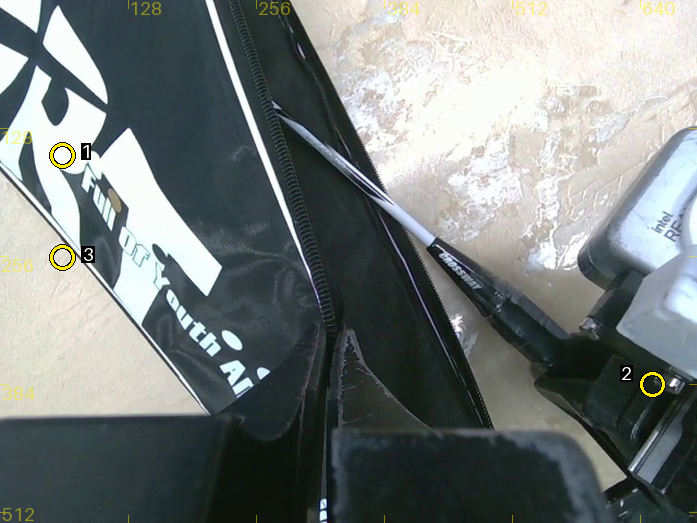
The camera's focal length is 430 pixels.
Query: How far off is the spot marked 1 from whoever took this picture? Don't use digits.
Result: Twenty-two centimetres
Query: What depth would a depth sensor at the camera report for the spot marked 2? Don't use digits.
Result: Thirteen centimetres
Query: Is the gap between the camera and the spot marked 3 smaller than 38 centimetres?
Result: Yep
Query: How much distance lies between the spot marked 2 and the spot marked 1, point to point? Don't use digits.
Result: Twenty-eight centimetres
